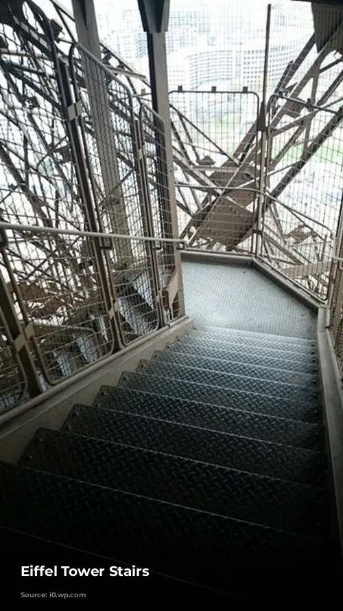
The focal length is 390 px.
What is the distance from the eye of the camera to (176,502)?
4.48ft

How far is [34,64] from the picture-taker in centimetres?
331

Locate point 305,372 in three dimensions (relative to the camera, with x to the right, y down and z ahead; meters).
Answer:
(0.91, 0.45, 2.65)

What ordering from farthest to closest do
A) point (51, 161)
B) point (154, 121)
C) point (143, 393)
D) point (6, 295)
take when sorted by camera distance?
1. point (51, 161)
2. point (154, 121)
3. point (143, 393)
4. point (6, 295)

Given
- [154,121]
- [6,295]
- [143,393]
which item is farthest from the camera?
[154,121]

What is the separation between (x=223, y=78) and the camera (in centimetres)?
448

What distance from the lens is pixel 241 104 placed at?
4434mm

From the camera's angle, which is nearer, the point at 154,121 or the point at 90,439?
the point at 90,439

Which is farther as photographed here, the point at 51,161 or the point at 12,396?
the point at 51,161

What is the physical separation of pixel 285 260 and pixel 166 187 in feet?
8.02

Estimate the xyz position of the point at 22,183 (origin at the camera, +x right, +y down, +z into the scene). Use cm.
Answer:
(-129, -106, 339)

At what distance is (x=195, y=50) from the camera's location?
4.42 meters

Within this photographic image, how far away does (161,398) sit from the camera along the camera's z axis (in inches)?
81.9

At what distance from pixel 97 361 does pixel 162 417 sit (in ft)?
1.85

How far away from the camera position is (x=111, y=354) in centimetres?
241

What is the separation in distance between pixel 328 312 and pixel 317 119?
2.35m

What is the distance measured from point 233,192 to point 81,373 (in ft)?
13.7

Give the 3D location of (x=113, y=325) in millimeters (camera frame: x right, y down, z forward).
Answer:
(-354, 122, 2393)

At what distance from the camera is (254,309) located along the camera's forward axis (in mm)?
4281

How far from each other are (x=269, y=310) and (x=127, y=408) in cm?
260

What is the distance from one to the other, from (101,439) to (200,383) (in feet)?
2.56

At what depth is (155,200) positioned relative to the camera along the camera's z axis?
10.0 feet
